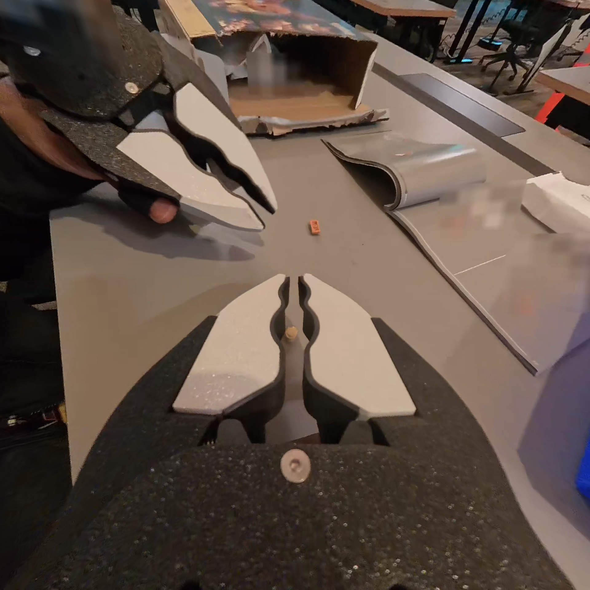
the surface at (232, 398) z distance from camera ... 2.6 inches
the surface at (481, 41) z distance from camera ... 154.0 inches
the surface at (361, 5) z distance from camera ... 72.7 inches
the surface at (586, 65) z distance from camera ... 80.2 inches
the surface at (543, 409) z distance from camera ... 6.8 inches
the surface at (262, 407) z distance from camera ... 2.7 inches
